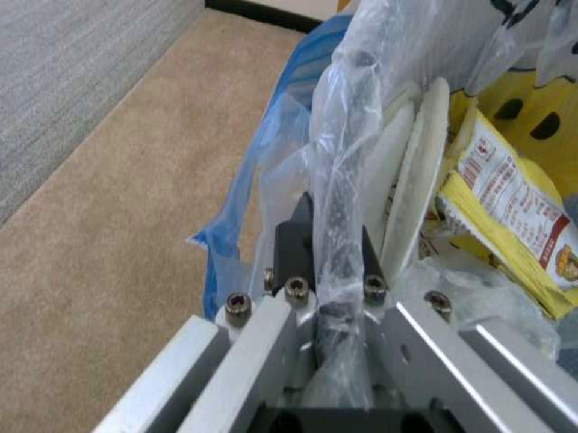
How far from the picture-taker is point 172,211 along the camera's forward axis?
23.78 inches

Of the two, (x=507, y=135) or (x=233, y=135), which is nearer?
(x=507, y=135)

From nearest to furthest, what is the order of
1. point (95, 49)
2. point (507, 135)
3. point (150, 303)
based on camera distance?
point (507, 135)
point (150, 303)
point (95, 49)

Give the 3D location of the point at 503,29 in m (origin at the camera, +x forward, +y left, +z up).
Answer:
(0.146, -0.106, 0.069)

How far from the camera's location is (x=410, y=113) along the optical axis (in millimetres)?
149

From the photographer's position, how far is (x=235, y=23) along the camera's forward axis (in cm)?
114.0

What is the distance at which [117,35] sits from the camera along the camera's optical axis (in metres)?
1.00

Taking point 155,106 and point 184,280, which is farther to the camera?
point 155,106

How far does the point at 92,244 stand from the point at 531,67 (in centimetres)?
63.3

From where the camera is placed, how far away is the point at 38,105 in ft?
2.47

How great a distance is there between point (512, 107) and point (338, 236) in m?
0.14

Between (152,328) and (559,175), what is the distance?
0.50 metres

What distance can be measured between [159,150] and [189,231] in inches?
8.61

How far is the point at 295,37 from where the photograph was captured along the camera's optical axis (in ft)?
3.67

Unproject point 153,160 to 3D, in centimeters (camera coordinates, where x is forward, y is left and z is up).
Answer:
(68.1, 31.1, 9.4)

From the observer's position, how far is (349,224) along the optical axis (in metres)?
0.10

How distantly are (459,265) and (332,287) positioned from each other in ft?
0.37

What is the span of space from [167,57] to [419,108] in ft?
3.22

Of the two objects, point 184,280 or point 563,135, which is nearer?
point 563,135

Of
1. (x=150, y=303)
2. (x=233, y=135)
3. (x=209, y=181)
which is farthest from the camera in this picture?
(x=233, y=135)

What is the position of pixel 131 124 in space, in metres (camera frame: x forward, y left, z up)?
(0.747, 0.396, 0.173)

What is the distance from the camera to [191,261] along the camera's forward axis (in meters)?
0.55

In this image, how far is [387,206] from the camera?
0.15 meters
